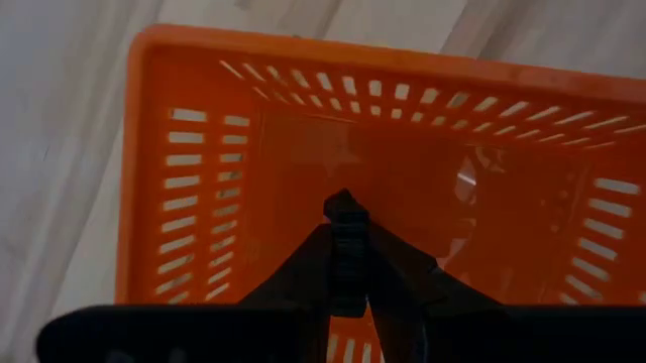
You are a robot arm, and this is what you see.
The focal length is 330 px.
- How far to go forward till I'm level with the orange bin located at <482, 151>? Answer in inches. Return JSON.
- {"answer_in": 0.9}
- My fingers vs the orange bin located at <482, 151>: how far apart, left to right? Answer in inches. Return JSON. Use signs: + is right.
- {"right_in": 1.9}
